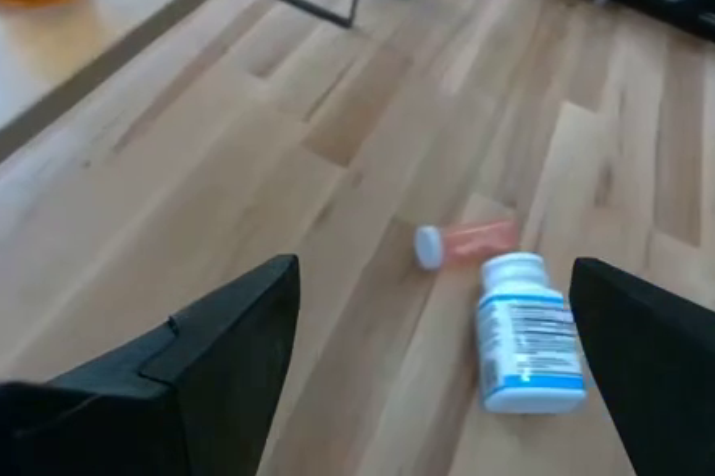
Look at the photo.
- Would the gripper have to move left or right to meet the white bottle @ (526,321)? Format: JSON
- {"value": "right"}
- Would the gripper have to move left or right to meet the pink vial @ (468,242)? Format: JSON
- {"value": "right"}
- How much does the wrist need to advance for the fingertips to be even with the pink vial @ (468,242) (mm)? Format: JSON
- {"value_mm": 216}
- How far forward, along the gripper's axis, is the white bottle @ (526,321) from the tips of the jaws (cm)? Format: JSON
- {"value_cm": 14.7}
